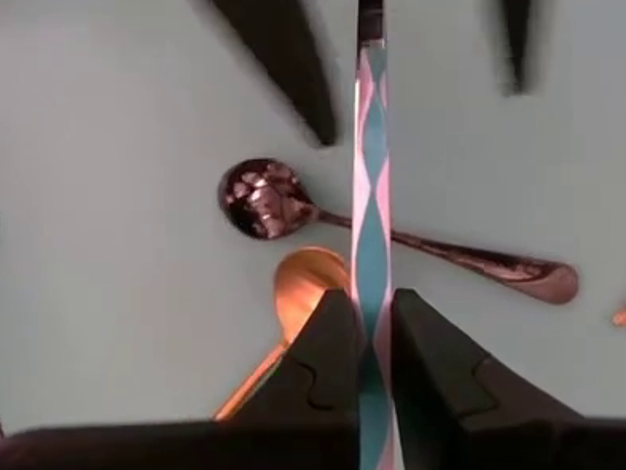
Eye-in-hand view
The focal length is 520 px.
From where the picture was taken, the shiny silver spoon @ (268, 201) is about 0.245 m away.
The 3D distance between the shiny silver spoon @ (268, 201) and the spot at pixel (427, 61) comes to 0.097 m.
Measured from the camera, the spot at pixel (139, 37) sits behind the spot at pixel (572, 378) by 0.078 m.
Looking through the camera, the spot at pixel (204, 270) is about 0.265 m away.
A straight line from the spot at pixel (593, 51) to the spot at pixel (572, 39) would be 0.010 m long.
The vector from the spot at pixel (204, 270) to the spot at pixel (139, 37) has a length of 0.135 m.
